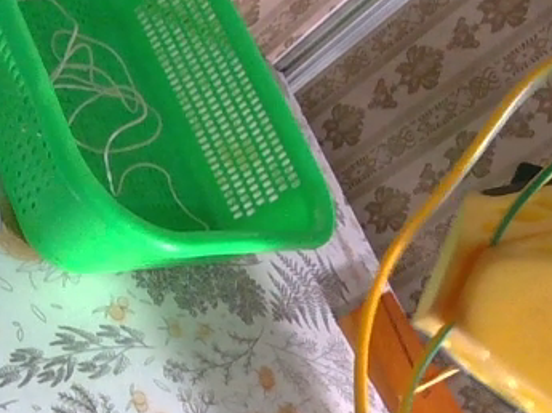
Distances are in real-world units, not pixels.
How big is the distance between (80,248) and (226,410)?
0.524 ft

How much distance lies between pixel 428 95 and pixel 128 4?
40.1 cm

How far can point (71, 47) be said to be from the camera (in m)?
0.539

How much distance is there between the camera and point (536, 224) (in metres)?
0.118

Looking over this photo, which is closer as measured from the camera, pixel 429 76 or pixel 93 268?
pixel 93 268

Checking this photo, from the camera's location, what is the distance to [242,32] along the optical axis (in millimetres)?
588

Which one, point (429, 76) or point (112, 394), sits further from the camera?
point (429, 76)

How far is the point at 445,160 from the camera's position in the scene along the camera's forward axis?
0.815m

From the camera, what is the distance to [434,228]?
2.680 feet

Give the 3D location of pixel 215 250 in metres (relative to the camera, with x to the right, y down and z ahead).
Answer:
(-0.036, 0.027, 0.380)

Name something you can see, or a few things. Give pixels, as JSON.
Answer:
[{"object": "thin yellow wire", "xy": [362, 376]}]

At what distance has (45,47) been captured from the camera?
1.701ft

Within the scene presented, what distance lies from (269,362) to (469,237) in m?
0.425

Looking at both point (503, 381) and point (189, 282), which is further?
point (189, 282)

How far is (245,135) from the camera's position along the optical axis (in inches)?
22.50

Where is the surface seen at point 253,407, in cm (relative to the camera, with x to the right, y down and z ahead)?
(-1.7, 15.3, 47.1)

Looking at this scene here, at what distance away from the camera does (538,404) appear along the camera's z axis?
0.101 m

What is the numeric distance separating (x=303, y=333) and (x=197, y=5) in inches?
12.66
